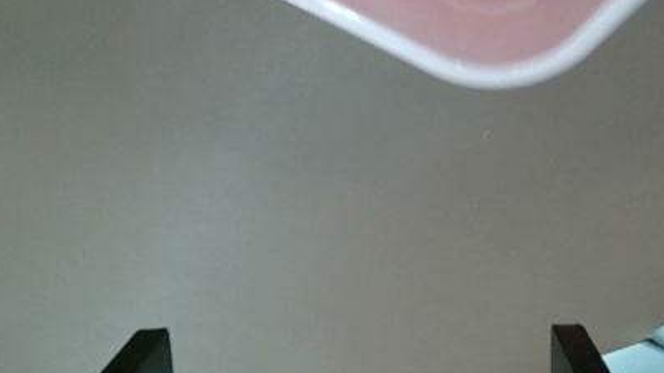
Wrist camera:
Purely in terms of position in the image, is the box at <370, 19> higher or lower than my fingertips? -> higher
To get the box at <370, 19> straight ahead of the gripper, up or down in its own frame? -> up
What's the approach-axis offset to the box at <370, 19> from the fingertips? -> 16.4 cm
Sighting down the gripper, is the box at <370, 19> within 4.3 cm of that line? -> no
